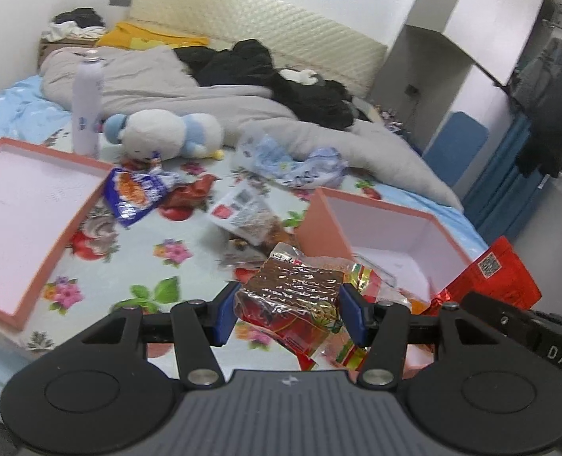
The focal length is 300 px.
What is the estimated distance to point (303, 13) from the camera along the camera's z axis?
1.580m

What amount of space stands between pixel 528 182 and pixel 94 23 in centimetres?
332.7

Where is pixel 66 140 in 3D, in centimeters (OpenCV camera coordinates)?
(-49.0, -19.4, 52.0)

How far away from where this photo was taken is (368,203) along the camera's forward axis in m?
0.544

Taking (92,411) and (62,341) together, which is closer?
(92,411)

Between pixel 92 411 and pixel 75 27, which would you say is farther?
pixel 75 27

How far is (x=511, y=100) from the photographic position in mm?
1633

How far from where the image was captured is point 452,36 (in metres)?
1.318

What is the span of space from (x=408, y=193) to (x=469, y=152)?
1.029 metres

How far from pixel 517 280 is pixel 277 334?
0.509ft

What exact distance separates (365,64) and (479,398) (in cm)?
223.9

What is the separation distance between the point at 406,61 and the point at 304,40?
32.12 inches

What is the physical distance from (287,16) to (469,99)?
4.541 ft

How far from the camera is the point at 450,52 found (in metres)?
1.610

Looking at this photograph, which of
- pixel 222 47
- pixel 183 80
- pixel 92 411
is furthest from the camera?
pixel 222 47

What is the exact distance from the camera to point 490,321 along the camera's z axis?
5.42 inches

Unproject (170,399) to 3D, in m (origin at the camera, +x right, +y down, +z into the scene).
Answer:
(-0.023, 0.036, 0.051)

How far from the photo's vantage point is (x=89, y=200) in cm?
39.5

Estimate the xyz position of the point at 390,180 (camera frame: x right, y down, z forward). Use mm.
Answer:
(361, -157, 922)

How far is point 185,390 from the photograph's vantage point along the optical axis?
0.058 meters

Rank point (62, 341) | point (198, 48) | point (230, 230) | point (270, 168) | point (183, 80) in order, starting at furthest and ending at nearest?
1. point (198, 48)
2. point (183, 80)
3. point (270, 168)
4. point (230, 230)
5. point (62, 341)

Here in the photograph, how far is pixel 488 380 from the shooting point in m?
0.049

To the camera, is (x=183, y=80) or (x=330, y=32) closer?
(x=183, y=80)
